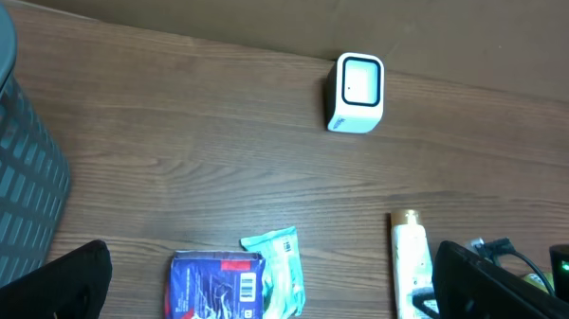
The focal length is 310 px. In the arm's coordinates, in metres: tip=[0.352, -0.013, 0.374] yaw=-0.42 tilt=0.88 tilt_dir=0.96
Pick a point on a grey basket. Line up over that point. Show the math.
Grey basket: at (15, 167)
Spot straight below the gripper: (208, 275)
Gap right in the picture ≈ -0.191 m
Gap up in the picture ≈ 0.090 m
Picture right, in the arm's axes = (cos(yaw), sin(yaw)) = (cos(-0.42), sin(-0.42)) = (0.913, -0.408)
Picture up, in the arm's axes = (-sin(yaw), cos(yaw)) = (0.408, 0.913)
Move = gap right × picture right + gap up × picture up = -0.191 × (0.913, -0.408) + 0.090 × (0.408, 0.913) = (-0.138, 0.160) m
Goal = tip + move = (0.352, -0.013) + (-0.138, 0.160) = (0.214, 0.147) m
Length of the move = √((-0.138)² + 0.160²) = 0.211 m
Lined up before the move (within 0.02 m)? 0.211 ≥ 0.02, so no
